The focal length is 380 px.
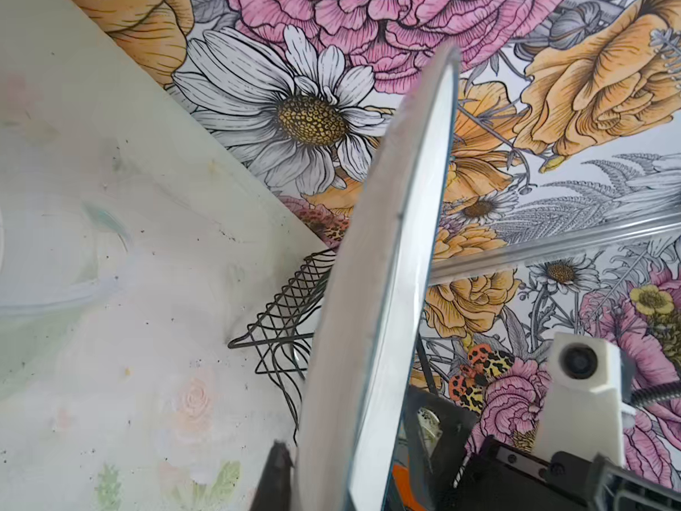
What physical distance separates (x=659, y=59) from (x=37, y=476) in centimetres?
73.7

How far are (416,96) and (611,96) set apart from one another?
59.3 centimetres

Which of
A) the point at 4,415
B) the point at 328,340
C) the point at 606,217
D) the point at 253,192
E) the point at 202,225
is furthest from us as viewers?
the point at 606,217

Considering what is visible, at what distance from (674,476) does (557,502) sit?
0.688 metres

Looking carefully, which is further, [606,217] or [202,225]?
[606,217]

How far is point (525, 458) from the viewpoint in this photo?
259 mm

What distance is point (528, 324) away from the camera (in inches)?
34.56

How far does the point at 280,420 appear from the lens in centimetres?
51.8

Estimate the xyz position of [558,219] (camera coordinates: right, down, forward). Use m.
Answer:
(0.438, -0.070, 0.827)

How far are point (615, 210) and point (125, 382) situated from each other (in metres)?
0.897

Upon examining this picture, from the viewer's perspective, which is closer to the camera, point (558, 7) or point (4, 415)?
point (4, 415)

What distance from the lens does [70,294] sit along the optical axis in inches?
11.39

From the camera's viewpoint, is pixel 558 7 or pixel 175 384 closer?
pixel 175 384

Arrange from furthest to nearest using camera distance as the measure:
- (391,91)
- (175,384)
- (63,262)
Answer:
(391,91)
(175,384)
(63,262)

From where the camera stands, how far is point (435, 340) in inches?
37.23

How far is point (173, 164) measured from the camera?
43.2 centimetres

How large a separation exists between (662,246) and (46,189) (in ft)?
3.370

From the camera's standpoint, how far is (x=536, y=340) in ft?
2.827

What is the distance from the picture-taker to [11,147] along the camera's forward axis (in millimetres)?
270

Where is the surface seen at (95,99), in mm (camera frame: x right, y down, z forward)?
(-240, -143, 349)

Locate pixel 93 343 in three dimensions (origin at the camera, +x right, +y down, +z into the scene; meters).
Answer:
(-0.205, 0.068, 0.299)

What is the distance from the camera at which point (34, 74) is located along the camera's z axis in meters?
0.297

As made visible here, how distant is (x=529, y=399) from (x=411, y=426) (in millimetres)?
701
